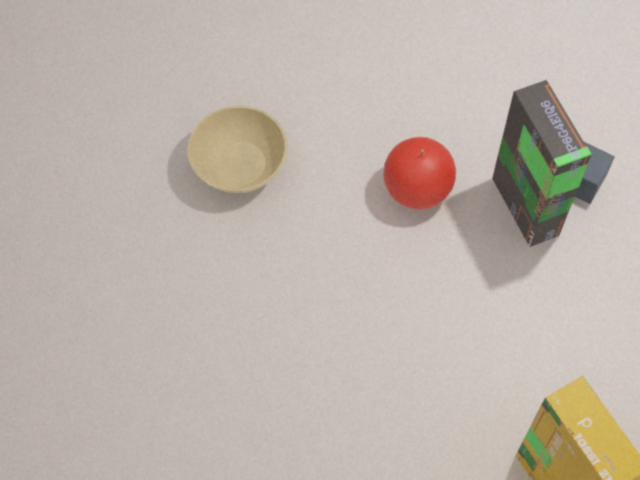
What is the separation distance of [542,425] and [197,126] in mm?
510

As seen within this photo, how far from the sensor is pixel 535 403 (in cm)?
114.8

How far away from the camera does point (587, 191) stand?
1232 millimetres

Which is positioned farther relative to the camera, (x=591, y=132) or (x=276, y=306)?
(x=591, y=132)

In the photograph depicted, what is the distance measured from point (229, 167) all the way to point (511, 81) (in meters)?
0.346

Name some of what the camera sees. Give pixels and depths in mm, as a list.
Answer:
- box (539, 162): 1112 mm

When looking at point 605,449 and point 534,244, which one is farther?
point 534,244

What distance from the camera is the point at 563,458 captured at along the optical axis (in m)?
0.995

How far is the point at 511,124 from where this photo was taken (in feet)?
3.769

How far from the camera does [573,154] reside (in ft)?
3.537

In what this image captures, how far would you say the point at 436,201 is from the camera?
1212mm

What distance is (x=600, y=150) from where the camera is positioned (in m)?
1.231

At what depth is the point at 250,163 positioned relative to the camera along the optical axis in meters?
1.275

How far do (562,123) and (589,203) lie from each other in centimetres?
18.2

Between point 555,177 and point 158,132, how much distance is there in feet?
1.528

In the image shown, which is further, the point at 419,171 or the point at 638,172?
the point at 638,172

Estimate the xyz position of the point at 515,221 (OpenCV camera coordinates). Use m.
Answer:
(0.214, -0.020, 1.241)

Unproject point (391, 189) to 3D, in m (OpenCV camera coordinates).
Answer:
(0.077, -0.054, 1.214)
